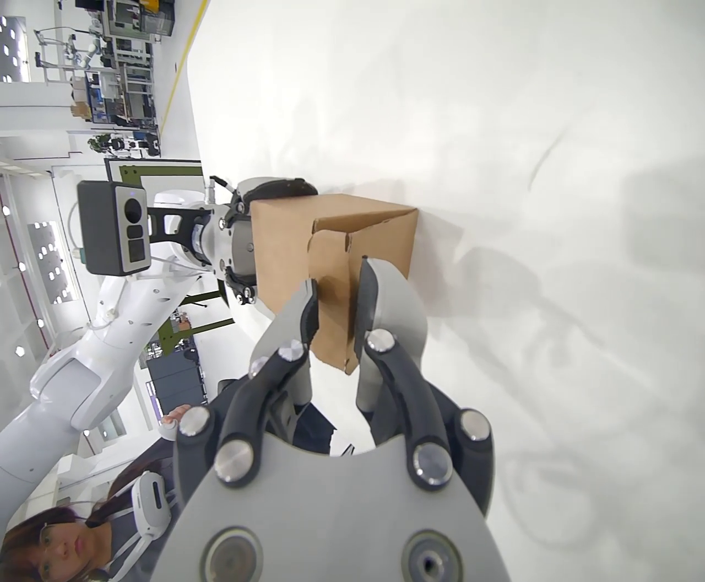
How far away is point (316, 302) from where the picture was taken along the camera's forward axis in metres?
0.11

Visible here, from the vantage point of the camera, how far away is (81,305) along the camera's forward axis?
491.4 centimetres

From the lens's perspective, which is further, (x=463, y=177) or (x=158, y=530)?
(x=158, y=530)

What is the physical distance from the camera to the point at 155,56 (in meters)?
3.66

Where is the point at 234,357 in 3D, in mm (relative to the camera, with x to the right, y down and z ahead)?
(-1357, 996, 3197)

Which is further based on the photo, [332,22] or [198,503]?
[332,22]

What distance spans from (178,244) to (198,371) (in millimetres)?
5276

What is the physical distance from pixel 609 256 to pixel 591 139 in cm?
4.9

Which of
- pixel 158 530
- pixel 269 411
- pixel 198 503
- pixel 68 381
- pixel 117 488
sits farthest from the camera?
pixel 117 488

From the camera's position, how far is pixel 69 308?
4.83 meters

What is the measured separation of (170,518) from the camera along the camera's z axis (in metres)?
0.59

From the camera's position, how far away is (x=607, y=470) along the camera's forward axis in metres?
0.11

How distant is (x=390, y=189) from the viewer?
190 millimetres

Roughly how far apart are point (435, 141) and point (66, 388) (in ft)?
1.80

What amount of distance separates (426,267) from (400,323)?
3.81 inches

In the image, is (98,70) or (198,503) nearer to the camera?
(198,503)

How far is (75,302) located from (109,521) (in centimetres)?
639.0

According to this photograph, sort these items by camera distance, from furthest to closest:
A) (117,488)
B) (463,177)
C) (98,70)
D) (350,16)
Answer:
(98,70)
(117,488)
(350,16)
(463,177)

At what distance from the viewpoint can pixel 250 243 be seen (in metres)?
0.23

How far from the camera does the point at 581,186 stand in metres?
0.10

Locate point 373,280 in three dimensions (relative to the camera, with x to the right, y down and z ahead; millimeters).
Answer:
(11, 2, 104)

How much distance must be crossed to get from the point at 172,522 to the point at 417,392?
2.943ft

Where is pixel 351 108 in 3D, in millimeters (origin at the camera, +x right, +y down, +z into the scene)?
(5, -132, 202)
